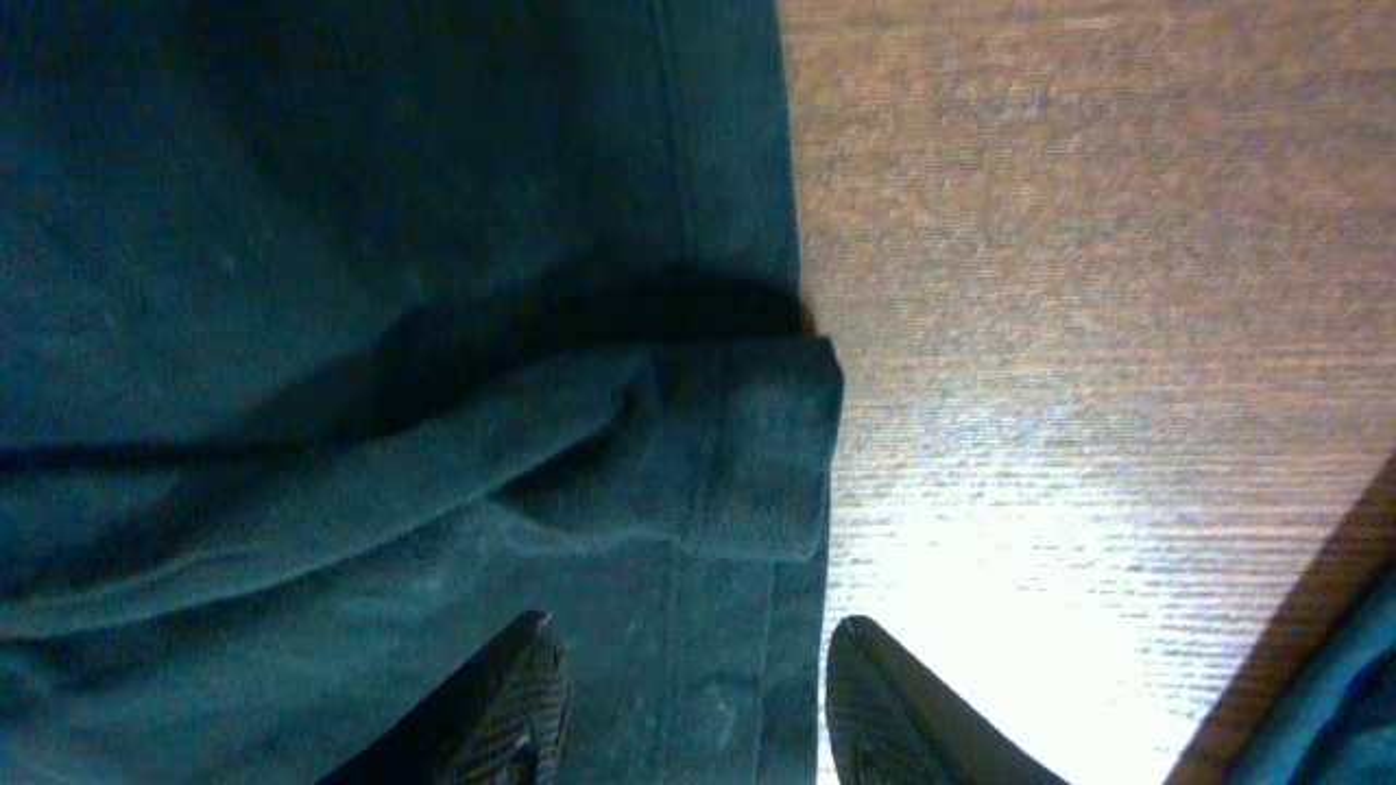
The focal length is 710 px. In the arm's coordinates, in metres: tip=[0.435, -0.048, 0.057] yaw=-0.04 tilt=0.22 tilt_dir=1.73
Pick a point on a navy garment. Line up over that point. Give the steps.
Navy garment: at (424, 389)
Spot straight below the gripper: (701, 526)
Gap right in the picture ≈ -0.062 m
Gap up in the picture ≈ 0.022 m
Picture right, in the arm's axes = (cos(yaw), sin(yaw)) = (cos(-0.04), sin(-0.04)) = (0.999, -0.040)
Picture up, in the arm's axes = (-sin(yaw), cos(yaw)) = (0.040, 0.999)
Move = gap right × picture right + gap up × picture up = -0.062 × (0.999, -0.040) + 0.022 × (0.040, 0.999) = (-0.061, 0.024) m
Goal = tip + move = (0.435, -0.048) + (-0.061, 0.024) = (0.374, -0.024) m
Length of the move = √((-0.061)² + 0.024²) = 0.066 m
Lined up before moving (within 0.02 m)? 0.066 ≥ 0.02, so no
